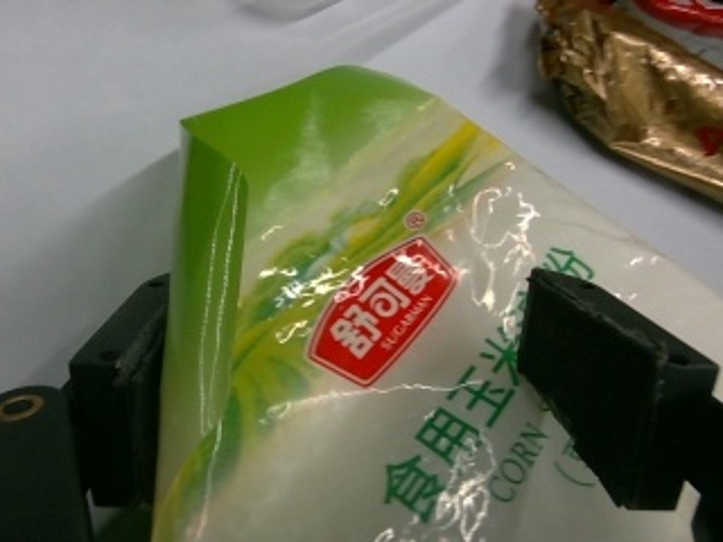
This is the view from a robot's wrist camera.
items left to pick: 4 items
- Depth to the pouch at pixel (373, 373), please. A rough figure will do.
- 9cm
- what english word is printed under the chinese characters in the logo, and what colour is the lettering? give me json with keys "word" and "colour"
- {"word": "SUGARMAN", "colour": "white"}
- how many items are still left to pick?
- there are 4 items left to pick.
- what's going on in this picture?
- a black two-fingered gripper is positioned around a shiny printed food packet on a white surface, with part of a gold wrapper off to the upper right.
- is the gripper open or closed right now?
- open, fingers apart
